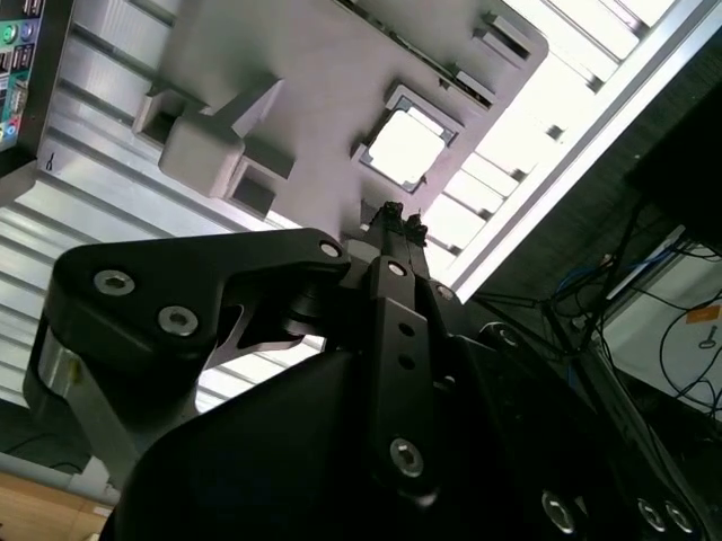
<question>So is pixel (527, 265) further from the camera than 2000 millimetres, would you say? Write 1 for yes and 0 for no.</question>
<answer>0</answer>
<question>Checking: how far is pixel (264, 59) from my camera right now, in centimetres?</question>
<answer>29.9</answer>
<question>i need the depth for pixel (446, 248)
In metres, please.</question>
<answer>0.384</answer>
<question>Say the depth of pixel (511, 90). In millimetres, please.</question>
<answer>306</answer>
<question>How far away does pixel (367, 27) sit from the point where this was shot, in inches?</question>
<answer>11.3</answer>
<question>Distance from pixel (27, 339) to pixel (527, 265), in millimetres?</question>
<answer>1249</answer>
